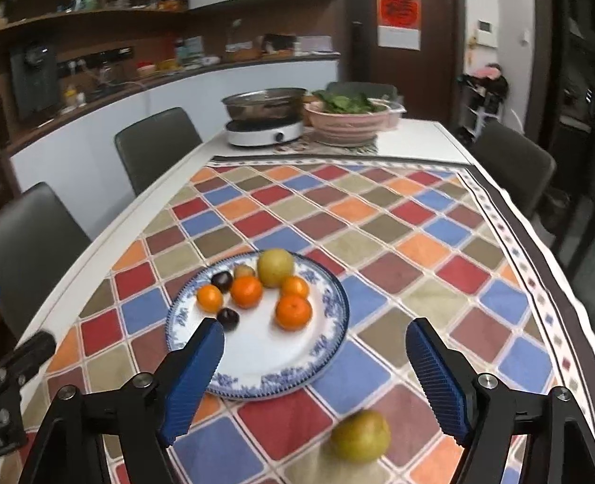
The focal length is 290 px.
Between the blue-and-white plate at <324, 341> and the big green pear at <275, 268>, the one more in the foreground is the blue-and-white plate.
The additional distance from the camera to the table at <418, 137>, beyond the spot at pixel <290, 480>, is 26.1 inches.
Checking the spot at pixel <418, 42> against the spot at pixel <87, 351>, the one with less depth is the spot at pixel <87, 351>.
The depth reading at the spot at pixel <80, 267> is 17.0 inches.
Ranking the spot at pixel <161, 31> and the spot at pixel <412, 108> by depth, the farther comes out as the spot at pixel <412, 108>.
